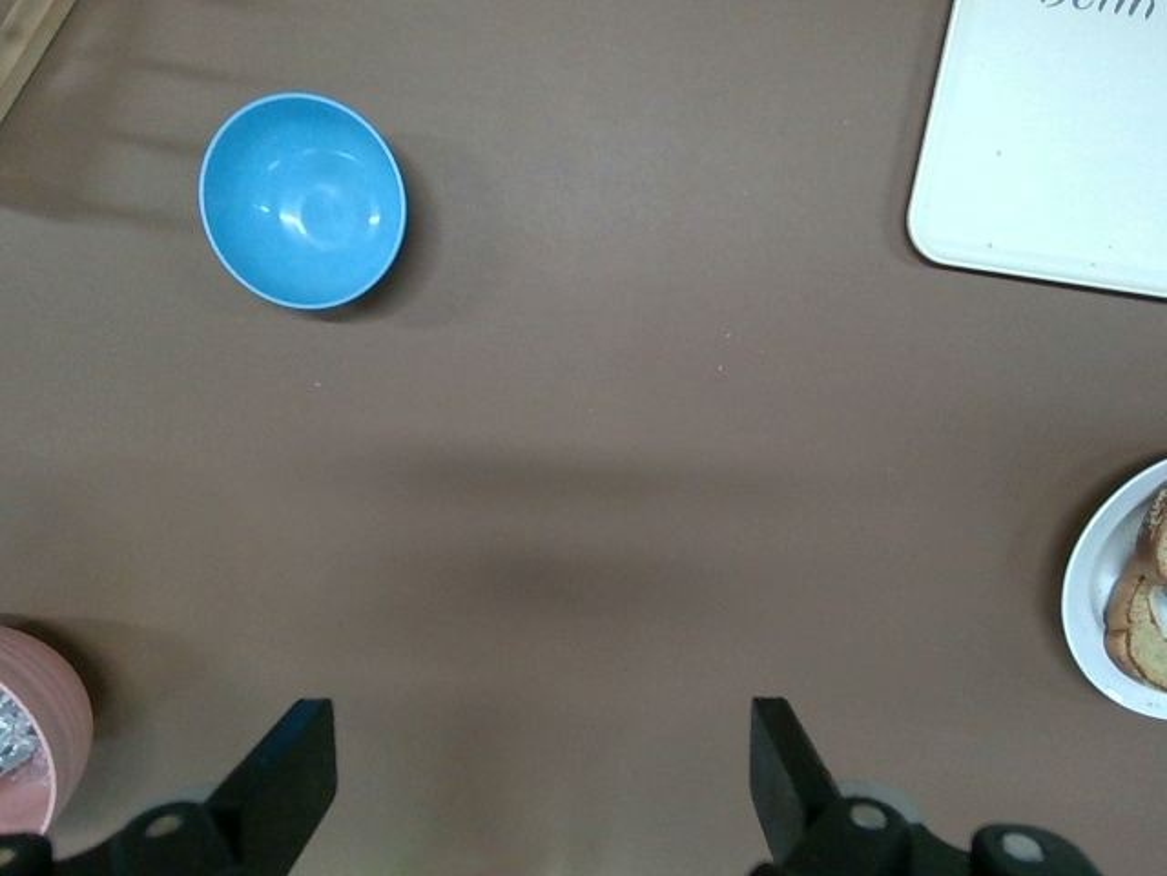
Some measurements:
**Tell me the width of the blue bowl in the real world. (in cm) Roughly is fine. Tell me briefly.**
Roughly 13 centimeters.

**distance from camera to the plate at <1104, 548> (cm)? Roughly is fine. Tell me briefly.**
Its depth is about 54 centimeters.

